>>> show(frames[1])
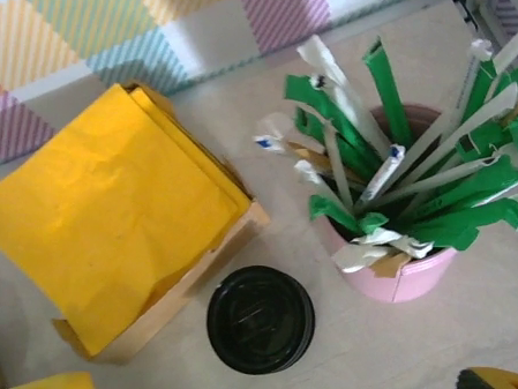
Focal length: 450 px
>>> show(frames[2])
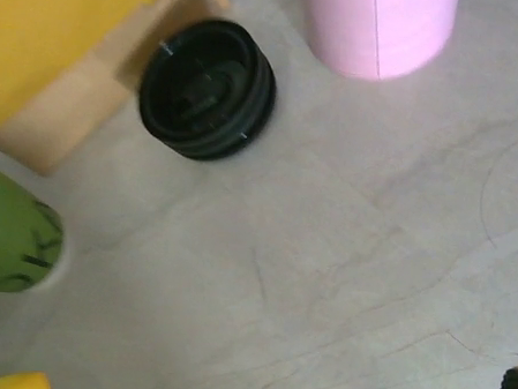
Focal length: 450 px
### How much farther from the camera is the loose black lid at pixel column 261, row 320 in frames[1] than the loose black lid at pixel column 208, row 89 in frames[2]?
88 mm

